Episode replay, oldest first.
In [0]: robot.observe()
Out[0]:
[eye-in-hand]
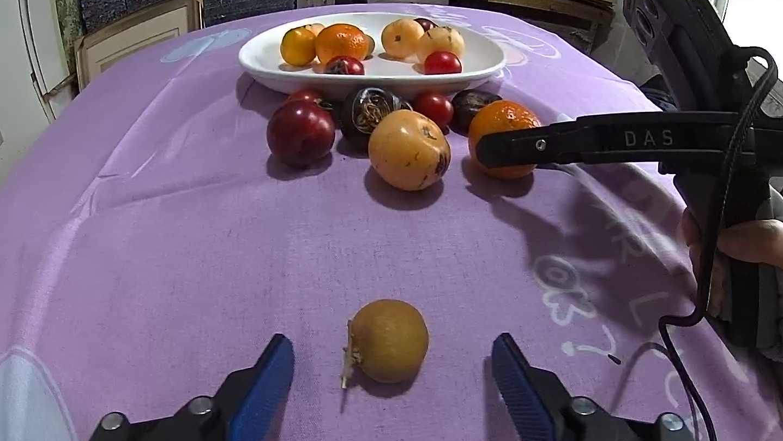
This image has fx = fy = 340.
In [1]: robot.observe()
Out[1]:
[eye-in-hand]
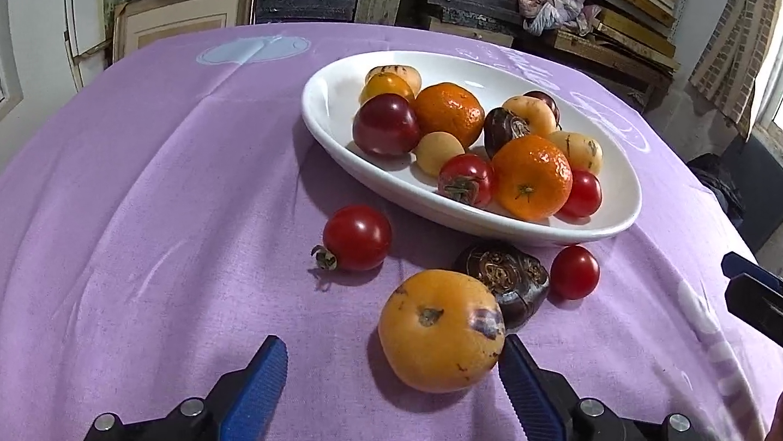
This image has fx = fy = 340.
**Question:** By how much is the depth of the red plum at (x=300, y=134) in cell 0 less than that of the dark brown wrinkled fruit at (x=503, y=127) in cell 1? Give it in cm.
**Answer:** 3.0 centimeters

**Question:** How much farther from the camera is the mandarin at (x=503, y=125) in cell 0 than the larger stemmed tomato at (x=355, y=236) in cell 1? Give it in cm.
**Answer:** 3.0 centimeters

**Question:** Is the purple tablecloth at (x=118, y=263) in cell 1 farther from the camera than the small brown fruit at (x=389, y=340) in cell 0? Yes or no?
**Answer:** yes

